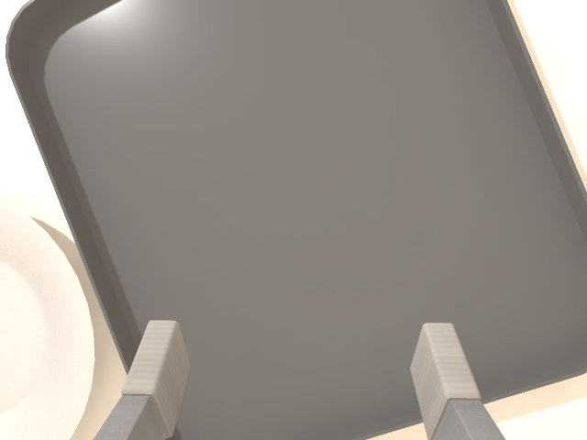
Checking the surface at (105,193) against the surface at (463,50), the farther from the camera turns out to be the surface at (105,193).
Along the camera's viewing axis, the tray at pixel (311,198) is 222 mm out.
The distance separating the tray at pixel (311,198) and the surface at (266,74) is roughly 75 mm.
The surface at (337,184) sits 219 mm from the camera.
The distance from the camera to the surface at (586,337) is 203 mm.
